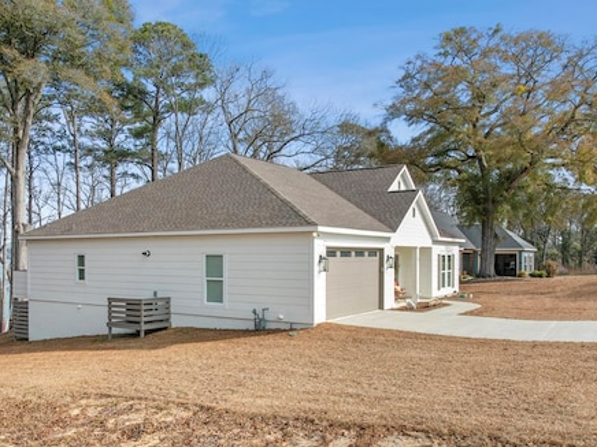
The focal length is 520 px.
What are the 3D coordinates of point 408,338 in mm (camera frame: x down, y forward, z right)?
(2385, 11016, 2262)

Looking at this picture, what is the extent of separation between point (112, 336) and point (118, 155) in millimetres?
17253

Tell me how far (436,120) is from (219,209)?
2133cm

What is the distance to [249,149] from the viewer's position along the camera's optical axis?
32230mm

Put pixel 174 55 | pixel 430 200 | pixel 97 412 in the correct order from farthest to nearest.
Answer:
pixel 430 200
pixel 174 55
pixel 97 412

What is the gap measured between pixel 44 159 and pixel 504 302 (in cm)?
2618

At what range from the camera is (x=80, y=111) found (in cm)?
2614

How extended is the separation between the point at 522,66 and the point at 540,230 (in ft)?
93.9

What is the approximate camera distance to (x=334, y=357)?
9.16m

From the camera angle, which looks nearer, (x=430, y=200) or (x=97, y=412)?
(x=97, y=412)

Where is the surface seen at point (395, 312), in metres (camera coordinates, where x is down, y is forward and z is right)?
(2.53, 15.09, 2.72)

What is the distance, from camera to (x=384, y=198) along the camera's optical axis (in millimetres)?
18134

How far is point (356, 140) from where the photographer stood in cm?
3315

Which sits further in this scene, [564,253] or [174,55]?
[564,253]

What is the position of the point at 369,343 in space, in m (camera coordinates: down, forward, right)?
(2.37, 10.39, 1.37)

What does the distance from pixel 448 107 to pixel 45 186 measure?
2596 centimetres

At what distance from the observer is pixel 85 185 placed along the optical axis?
33538 millimetres

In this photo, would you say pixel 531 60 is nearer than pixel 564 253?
Yes

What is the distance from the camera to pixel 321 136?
106 feet

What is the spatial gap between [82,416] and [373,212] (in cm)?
1276

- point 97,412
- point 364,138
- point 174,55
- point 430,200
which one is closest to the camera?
point 97,412

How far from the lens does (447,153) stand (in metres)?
32.4

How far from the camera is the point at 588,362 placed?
8527mm
